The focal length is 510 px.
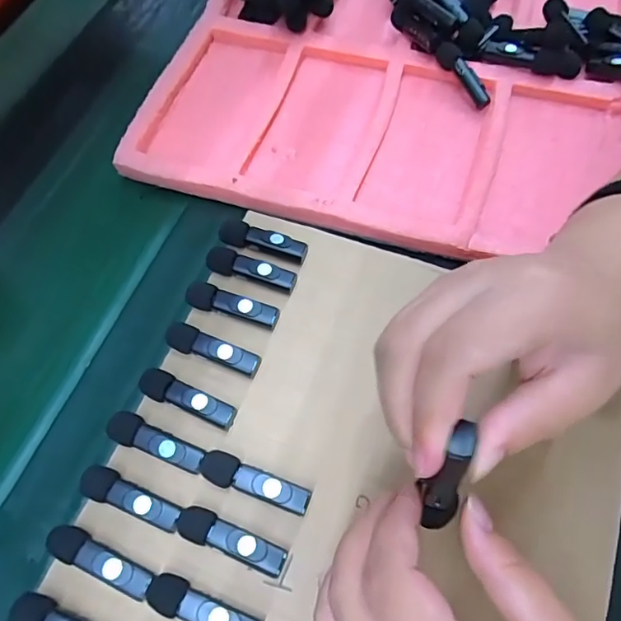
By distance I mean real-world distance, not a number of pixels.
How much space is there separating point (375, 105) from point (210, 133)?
148 mm

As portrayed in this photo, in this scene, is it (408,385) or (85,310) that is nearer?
(408,385)

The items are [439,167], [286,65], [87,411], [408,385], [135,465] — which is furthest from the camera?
[286,65]

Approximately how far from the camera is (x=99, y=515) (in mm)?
308

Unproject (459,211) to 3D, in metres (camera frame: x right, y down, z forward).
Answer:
(0.115, -0.076, 0.394)

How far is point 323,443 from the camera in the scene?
0.321m

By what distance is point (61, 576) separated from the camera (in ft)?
0.972

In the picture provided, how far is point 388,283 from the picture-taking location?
1.198ft

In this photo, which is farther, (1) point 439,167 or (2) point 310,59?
(2) point 310,59

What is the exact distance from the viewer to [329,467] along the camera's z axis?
316 millimetres

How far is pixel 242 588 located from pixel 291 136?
1.127 feet

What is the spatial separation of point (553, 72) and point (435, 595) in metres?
0.439

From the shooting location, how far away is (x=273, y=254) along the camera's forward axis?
376 millimetres

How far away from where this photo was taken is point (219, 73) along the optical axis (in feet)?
1.609

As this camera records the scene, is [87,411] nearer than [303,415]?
No

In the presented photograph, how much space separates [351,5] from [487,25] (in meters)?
0.136

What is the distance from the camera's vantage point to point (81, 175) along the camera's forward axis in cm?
69.2

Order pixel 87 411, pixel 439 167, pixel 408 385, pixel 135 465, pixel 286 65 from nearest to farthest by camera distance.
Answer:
1. pixel 408 385
2. pixel 135 465
3. pixel 87 411
4. pixel 439 167
5. pixel 286 65

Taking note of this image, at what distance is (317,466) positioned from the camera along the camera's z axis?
0.317 metres

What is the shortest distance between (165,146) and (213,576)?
330mm

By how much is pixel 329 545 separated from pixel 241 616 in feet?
0.198

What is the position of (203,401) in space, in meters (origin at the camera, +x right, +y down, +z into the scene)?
(-0.067, 0.057, 0.321)

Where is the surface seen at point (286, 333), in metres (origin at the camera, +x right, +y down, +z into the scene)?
(-0.017, 0.015, 0.349)
